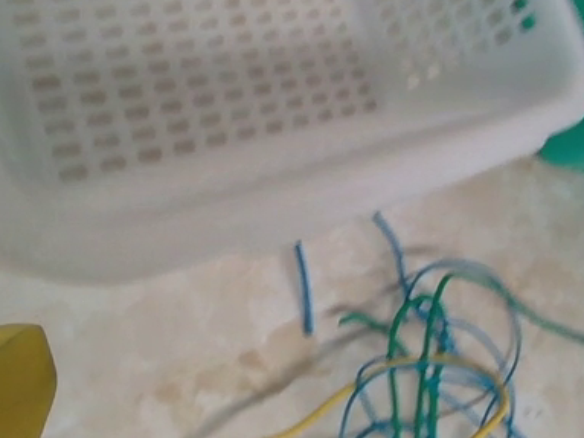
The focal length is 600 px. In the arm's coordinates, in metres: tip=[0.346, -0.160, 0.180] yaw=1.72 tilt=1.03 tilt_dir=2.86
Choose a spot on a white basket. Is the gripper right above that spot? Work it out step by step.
White basket: at (203, 12)
Where the gripper would land: (84, 390)
Gap right in the picture: about 0.021 m
Gap up in the picture: about 0.168 m
Picture right, in the arm's axes = (cos(yaw), sin(yaw)) = (cos(1.72), sin(1.72)) = (-0.149, 0.989)
Picture up, in the arm's axes = (-sin(yaw), cos(yaw)) = (-0.989, -0.149)
Move = gap right * picture right + gap up * picture up = 0.021 * (-0.149, 0.989) + 0.168 * (-0.989, -0.149) = (-0.169, -0.004) m
Target = tip + move = (0.346, -0.160) + (-0.169, -0.004) = (0.177, -0.164) m
Length of the move = sqrt((-0.169)^2 + (-0.004)^2) = 0.169 m
Lined up (within 0.02 m)? 0.169 >= 0.02, so no
